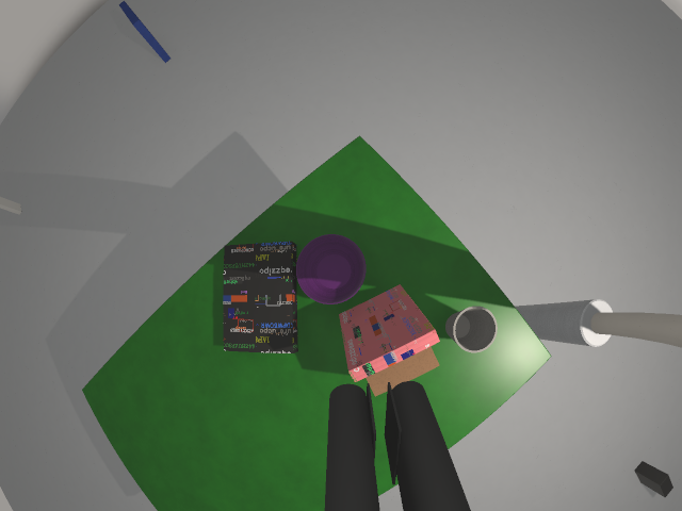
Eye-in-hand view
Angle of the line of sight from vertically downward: 12°
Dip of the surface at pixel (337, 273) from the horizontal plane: 0°
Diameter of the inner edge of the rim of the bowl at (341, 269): 11.2 cm
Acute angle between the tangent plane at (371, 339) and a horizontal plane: 64°
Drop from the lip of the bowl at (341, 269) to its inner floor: 3.6 cm
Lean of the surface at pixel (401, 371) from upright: 90°
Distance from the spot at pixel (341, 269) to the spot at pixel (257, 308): 15.9 cm
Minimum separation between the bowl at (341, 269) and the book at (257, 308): 1.1 cm
